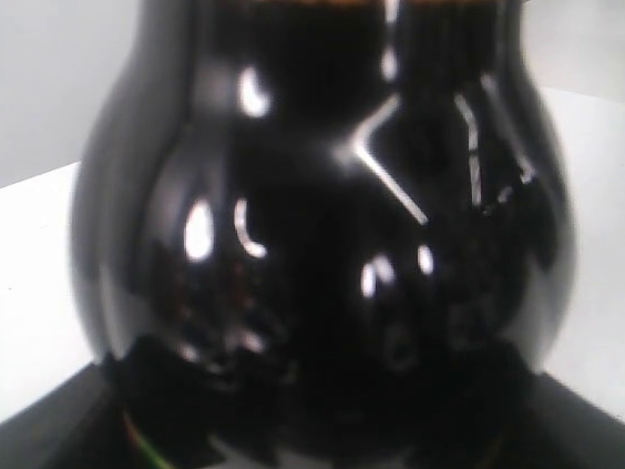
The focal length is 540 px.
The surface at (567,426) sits 7.6 centimetres from the camera.
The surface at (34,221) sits 35.7 centimetres from the camera.
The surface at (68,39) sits 36.9 centimetres from the camera.
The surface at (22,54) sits 35.9 centimetres from the camera.
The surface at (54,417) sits 7.8 centimetres from the camera.
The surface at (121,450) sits 8.7 centimetres from the camera.
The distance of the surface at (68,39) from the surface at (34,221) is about 12.7 centimetres.
